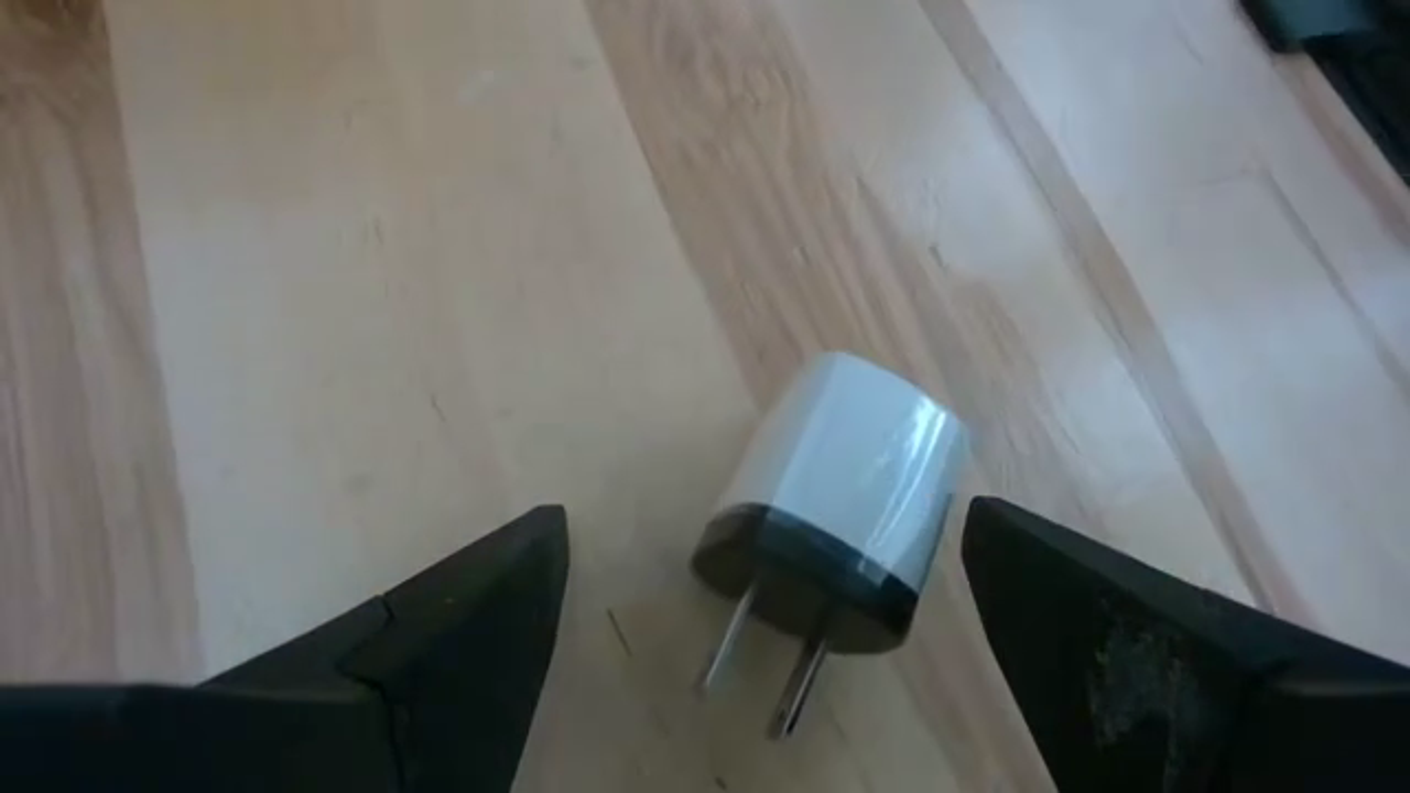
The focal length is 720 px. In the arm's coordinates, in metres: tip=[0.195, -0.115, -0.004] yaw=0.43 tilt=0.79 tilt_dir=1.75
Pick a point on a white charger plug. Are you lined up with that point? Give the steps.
White charger plug: at (849, 496)
Going straight down, the gripper lands at: (775, 527)
Offset right in the image ≈ 0.005 m
Offset up in the image ≈ 0.000 m
Image right, in the arm's axes = (cos(yaw), sin(yaw)) = (cos(0.43), sin(0.43)) = (0.909, 0.417)
Image up, in the arm's axes = (-sin(yaw), cos(yaw)) = (-0.417, 0.909)
Move = offset right × image right + offset up × image up = 0.005 × (0.909, 0.417) + 0.000 × (-0.417, 0.909) = (0.005, 0.002) m
Goal = tip + move = (0.195, -0.115) + (0.005, 0.002) = (0.200, -0.113) m
Length of the move = √(0.005² + 0.002²) = 0.005 m
Lined up (within 0.02 m)? 0.005 < 0.02, so yes
